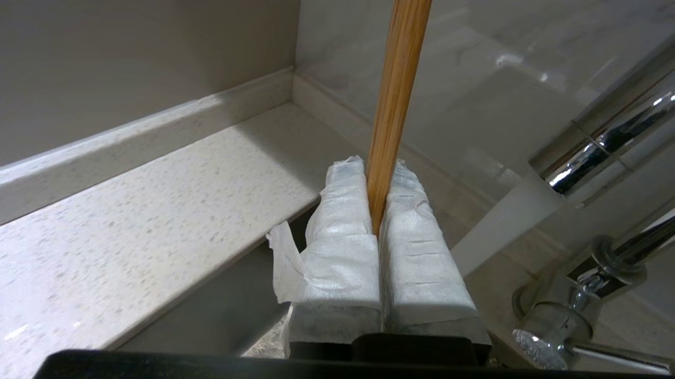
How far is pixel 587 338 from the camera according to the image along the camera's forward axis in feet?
0.884

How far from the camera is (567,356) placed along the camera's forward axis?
261 mm

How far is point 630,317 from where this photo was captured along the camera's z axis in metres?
0.340
